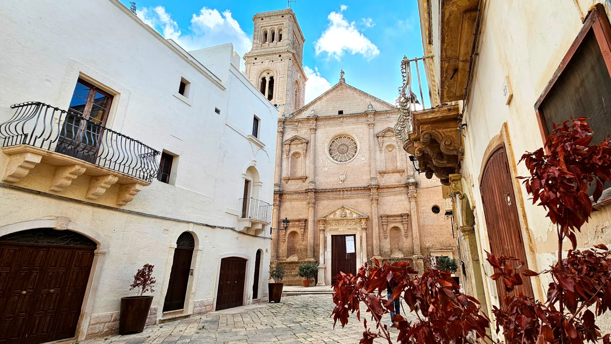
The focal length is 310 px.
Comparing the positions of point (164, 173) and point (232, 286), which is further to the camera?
point (232, 286)

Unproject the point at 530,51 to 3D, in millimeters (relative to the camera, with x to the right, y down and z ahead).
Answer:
(1560, -836, 2115)

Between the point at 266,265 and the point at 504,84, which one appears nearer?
the point at 504,84

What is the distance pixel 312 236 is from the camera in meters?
20.7

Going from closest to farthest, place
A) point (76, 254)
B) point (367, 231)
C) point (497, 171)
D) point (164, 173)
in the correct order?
point (497, 171) → point (76, 254) → point (164, 173) → point (367, 231)

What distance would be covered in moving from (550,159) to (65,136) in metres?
7.80

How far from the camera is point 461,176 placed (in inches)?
281

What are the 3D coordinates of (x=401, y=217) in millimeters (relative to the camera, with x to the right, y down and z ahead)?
(6323, 2992, 20094)

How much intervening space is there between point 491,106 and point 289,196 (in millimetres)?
19335

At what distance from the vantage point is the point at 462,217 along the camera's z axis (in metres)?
7.27

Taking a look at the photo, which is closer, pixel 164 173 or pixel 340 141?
pixel 164 173

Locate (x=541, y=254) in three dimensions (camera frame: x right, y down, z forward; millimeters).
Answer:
(1808, 631, 2336)

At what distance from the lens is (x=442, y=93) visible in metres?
4.74

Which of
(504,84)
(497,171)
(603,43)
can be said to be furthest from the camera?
(497,171)

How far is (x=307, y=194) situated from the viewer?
71.9ft

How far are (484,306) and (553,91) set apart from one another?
7.22 metres

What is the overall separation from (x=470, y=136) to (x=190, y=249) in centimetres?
822

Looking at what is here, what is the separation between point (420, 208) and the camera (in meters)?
20.1

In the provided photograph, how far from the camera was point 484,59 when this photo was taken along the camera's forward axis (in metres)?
3.46

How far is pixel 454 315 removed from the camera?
53.2 inches

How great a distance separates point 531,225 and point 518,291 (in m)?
1.04

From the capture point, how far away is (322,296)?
1524 cm

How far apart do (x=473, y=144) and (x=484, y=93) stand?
1302 millimetres
